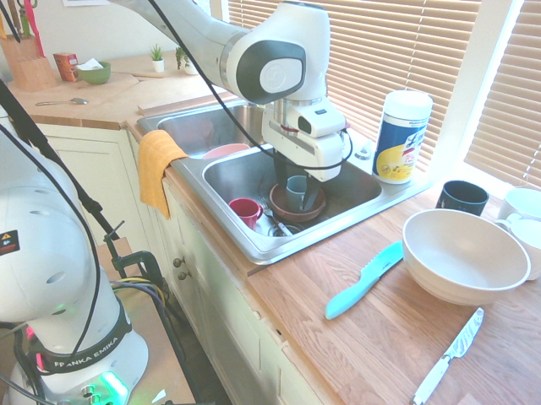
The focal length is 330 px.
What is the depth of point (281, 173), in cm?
68.5
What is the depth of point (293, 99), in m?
0.52
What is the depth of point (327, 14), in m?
0.47
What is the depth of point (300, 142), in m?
0.58
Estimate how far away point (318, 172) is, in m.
0.56
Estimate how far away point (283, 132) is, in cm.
61.4
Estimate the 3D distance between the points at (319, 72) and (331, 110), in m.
0.06
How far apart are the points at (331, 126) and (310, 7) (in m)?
0.16
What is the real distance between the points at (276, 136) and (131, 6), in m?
0.32
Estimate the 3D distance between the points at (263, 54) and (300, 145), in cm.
18.6
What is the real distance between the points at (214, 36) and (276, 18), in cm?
9.6
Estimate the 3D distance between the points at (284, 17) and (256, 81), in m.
0.10
